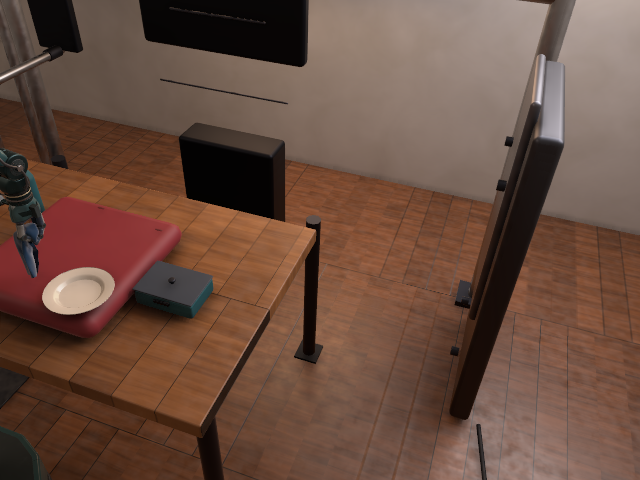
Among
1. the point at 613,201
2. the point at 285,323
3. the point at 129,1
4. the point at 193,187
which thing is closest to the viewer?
the point at 285,323

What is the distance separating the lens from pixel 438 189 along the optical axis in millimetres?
3473

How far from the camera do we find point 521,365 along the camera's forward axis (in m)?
2.439

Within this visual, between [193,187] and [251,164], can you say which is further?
[193,187]

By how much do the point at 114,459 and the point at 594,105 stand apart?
9.065ft

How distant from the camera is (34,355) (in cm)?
141.9

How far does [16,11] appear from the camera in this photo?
2631 millimetres

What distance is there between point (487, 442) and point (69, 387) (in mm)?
1533

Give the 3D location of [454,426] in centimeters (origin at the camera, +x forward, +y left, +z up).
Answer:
(219.1, -52.9, -73.3)

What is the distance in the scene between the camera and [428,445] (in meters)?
2.122

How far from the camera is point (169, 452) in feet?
6.765

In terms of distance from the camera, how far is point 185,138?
8.845 feet

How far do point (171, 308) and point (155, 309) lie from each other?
60mm

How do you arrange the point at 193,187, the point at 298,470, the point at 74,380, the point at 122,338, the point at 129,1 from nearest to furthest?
the point at 74,380 → the point at 122,338 → the point at 298,470 → the point at 193,187 → the point at 129,1

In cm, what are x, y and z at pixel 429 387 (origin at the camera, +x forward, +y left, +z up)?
(233.1, -45.8, -61.7)

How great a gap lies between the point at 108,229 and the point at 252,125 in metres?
2.086

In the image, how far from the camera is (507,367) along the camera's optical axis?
2.428m

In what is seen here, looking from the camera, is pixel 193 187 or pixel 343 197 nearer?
pixel 193 187

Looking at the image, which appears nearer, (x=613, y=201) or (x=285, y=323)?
(x=285, y=323)

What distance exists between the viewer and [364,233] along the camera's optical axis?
10.271 feet

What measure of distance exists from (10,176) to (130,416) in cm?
122.1

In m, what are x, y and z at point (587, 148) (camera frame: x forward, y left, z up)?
(3.016, -1.448, 0.495)

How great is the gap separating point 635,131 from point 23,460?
3.073 metres
